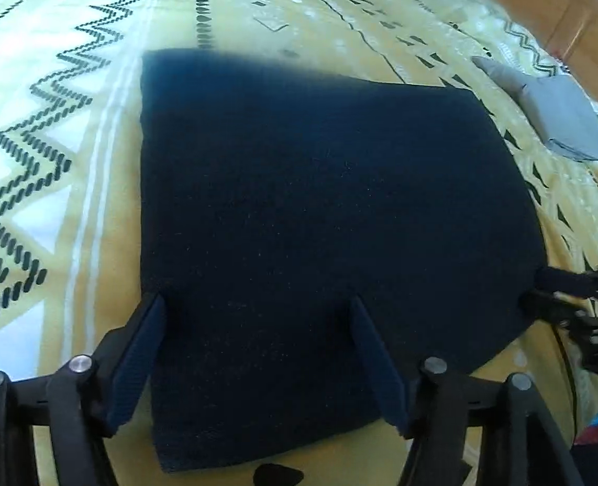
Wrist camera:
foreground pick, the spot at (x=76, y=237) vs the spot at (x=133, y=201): the spot at (x=76, y=237)
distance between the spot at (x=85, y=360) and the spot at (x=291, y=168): 14.4 cm
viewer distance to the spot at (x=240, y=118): 18.4 cm
